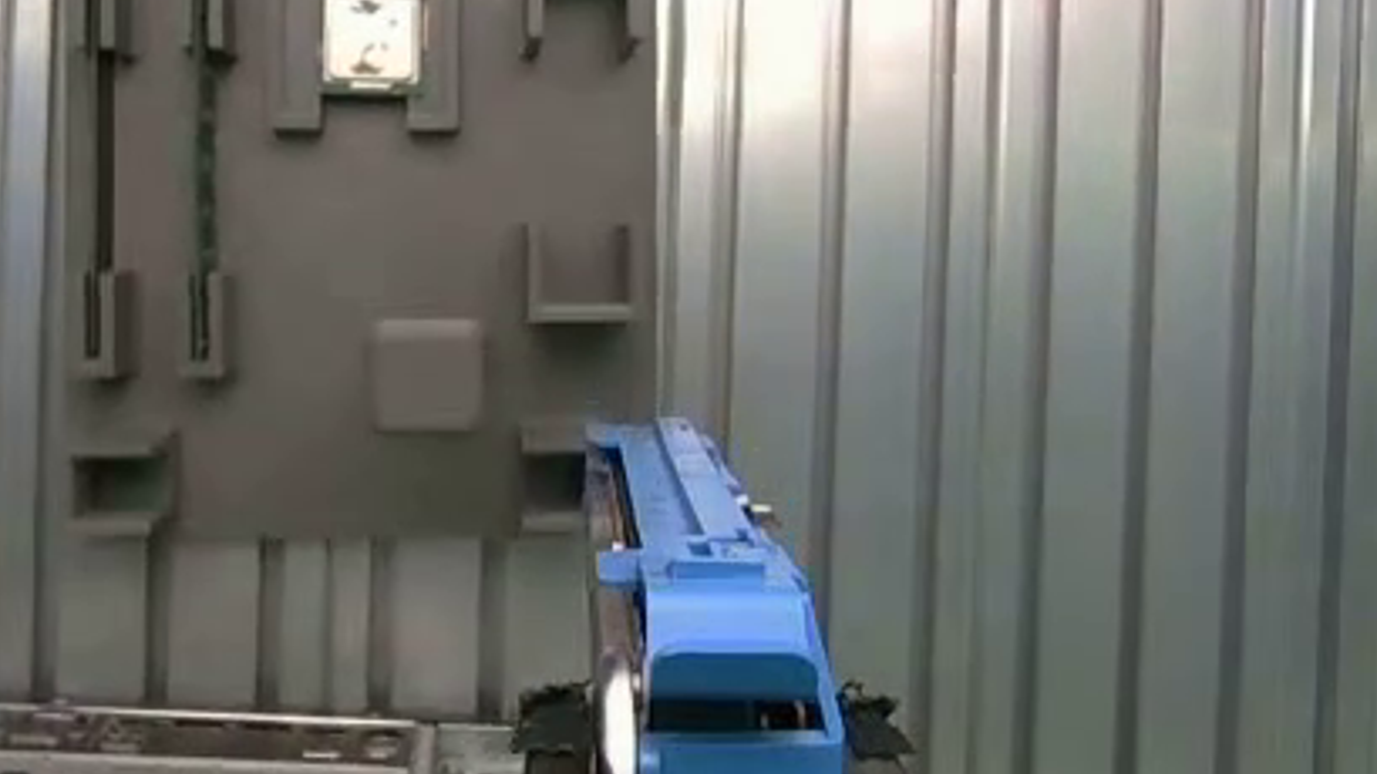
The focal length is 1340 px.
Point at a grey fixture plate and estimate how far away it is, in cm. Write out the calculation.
Position in the image: (435, 412)
Opposite edges: (65, 228), (651, 228)
Span in the image = 651 - 65 = 586 px
Actual span ≈ 20.2 cm
Depth = focal length * actual span / span in the image = 1340 * 20.2 / 586 = 46.2 cm
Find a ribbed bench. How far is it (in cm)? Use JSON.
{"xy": [1139, 311], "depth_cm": 49.7}
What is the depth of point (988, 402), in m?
0.49
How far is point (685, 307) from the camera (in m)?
0.48
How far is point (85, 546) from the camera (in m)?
0.47
